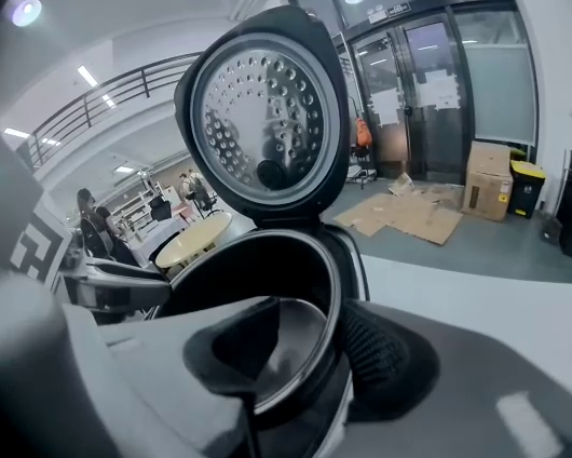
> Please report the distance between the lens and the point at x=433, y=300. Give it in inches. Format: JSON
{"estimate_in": 8.8}
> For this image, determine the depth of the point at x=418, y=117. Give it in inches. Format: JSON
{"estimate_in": 60.1}
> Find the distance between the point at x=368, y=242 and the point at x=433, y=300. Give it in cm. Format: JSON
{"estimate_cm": 129.4}
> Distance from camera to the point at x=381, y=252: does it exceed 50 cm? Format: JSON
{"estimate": true}
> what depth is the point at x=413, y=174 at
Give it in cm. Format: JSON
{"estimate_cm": 205.8}
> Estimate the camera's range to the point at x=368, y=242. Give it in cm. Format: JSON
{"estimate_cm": 141.6}
